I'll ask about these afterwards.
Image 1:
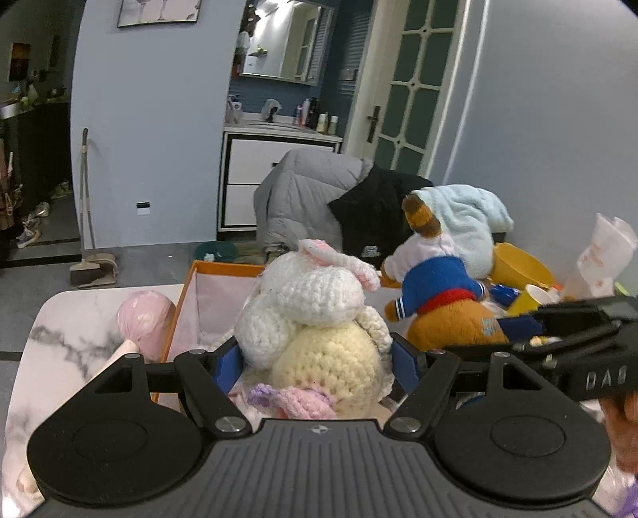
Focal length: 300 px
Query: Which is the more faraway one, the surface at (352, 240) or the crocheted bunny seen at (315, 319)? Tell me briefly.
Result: The surface at (352, 240) is farther.
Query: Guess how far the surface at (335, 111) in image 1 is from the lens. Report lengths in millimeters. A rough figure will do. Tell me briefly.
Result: Depth: 1881 mm.
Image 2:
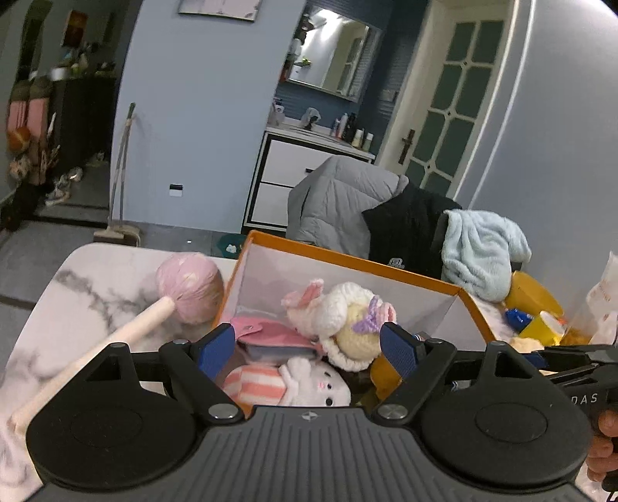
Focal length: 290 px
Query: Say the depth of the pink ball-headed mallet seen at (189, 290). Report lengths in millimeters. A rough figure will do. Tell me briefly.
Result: It's 285 mm away.
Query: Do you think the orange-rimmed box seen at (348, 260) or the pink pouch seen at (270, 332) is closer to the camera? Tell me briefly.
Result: The nearer one is the pink pouch.
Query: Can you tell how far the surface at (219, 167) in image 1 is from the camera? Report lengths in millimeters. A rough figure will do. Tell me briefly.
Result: Somewhere near 1599 mm.
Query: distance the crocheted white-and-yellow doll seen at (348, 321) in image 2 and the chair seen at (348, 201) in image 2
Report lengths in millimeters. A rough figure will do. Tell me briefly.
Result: Straight line: 680 mm.
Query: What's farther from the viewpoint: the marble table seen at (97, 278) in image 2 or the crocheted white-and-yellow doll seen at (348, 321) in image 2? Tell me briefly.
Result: The marble table, I'd say.
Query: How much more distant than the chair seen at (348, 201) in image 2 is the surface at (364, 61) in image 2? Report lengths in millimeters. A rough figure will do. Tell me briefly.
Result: That's about 1163 mm.
